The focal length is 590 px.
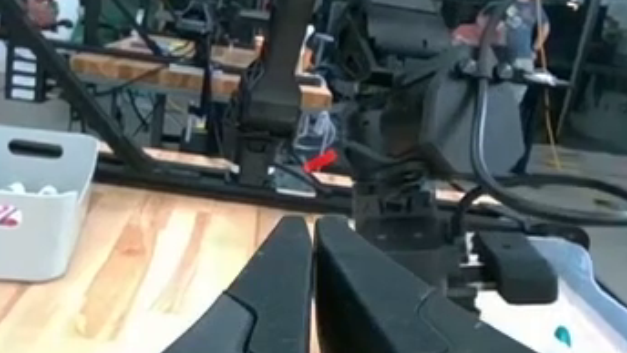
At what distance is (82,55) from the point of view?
5.647ft

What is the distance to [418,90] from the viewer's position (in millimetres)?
366

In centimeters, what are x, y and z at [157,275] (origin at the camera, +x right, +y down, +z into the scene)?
(-14.1, 8.9, 53.3)

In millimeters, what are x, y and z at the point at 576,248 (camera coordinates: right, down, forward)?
(299, 81, 709)

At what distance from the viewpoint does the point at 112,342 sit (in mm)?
425

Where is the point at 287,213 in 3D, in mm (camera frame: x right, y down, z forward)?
(-35, 46, 750)

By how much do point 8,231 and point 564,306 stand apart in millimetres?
531

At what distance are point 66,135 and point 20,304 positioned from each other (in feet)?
0.781

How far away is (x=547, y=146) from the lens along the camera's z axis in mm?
4717

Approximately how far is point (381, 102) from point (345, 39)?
64 mm

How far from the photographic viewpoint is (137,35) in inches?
82.83

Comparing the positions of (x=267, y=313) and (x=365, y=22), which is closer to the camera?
(x=267, y=313)

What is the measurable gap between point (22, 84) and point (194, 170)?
1.031m

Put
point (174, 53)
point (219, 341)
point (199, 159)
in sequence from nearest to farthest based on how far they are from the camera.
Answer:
point (219, 341)
point (199, 159)
point (174, 53)

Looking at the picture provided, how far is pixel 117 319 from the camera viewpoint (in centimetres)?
45.4

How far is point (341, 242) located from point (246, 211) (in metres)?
0.639

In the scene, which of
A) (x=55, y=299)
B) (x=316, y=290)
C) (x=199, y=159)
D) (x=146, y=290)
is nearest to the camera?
(x=316, y=290)

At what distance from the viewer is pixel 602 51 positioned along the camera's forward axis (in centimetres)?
456.7

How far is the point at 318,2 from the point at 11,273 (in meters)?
0.401

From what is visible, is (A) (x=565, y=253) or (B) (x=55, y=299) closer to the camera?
(B) (x=55, y=299)

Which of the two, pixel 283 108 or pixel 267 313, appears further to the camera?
pixel 283 108

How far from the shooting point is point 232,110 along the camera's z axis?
73.9 cm

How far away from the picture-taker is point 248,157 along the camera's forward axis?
752mm
